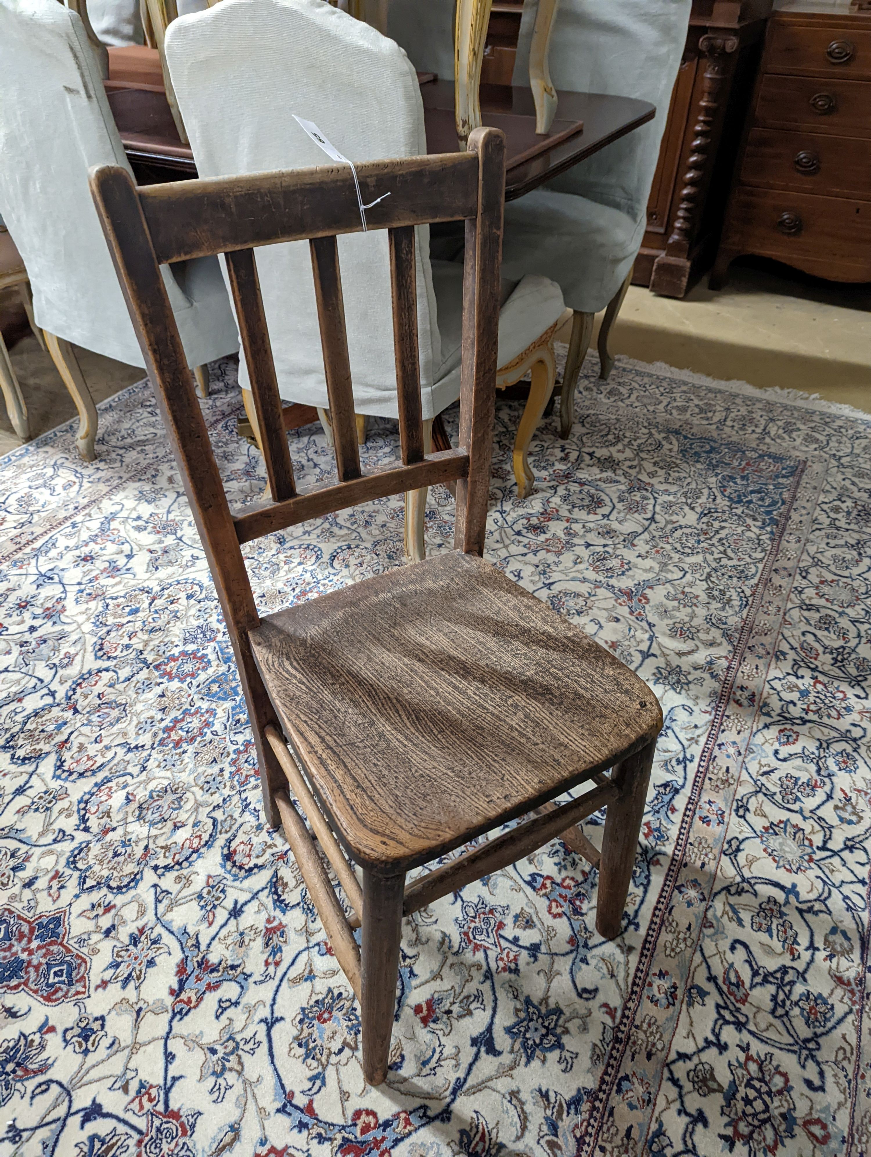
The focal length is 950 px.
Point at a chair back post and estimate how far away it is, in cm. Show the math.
Position in the image: (189, 443)
Endpoints: (110, 165), (277, 823)
Span in pixels = sqrt((277 - 110)**2 + (823 - 165)**2) = 679 px
True span ~ 65.4 cm
Distance = focal length * true span / span in pixels = 950 * 65.4 / 679 = 91.5 cm
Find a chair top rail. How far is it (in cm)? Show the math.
Position in the image: (304, 204)
Endpoints: (147, 222), (476, 183)
Span in pixels = sqrt((476 - 147)**2 + (222 - 183)**2) = 331 px
True span ~ 31.5 cm
Distance = focal length * true span / span in pixels = 950 * 31.5 / 331 = 90.4 cm
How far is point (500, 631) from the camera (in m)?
1.08
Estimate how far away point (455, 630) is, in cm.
108.3
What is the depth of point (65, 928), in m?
1.23
